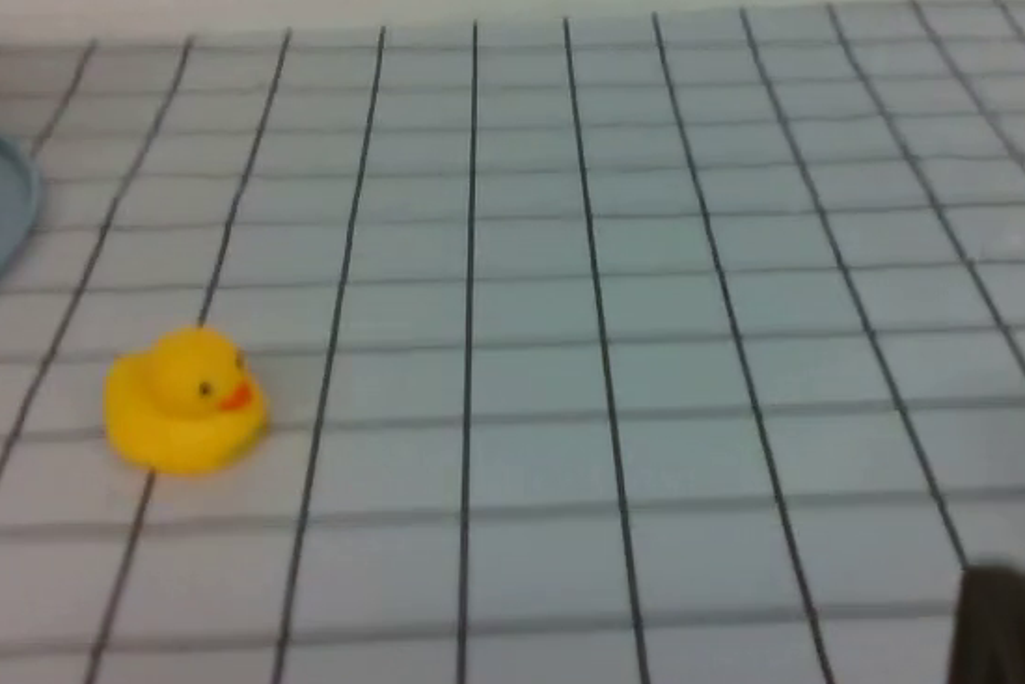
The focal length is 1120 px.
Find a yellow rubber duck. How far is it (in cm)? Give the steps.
Pixel: (183, 401)
Edges: (110, 443), (250, 373)
Span in the image = √((250 - 110)² + (443 - 373)²) = 157 px
Real span ≈ 3.9 cm
Distance from the camera = focal length × real span / span in the image = 1120 × 3.9 / 157 = 27.8 cm
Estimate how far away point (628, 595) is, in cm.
26.7
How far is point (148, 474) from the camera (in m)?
0.291
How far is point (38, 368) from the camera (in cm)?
32.0
